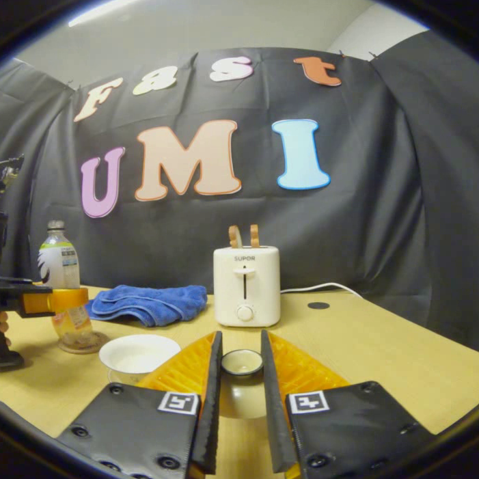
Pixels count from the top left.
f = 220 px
> left or right: which way does the blue cloth at (159, 307) go to reach the bottle at (56, 257)?
left
> Relative to the blue cloth at (159, 307), which way is the white toaster at (244, 266) in the photo: right or left?
right
> Seen from the camera, does the bottle at (56, 257) appear closer or farther than the white toaster at (244, 266)?
closer
> Is the white toaster at (244, 266) wider than 20 cm across? True or false?
false
> What is the depth of the bottle at (56, 257) relative to the blue cloth at (159, 307), as seen from the camera: farther or closer?
closer
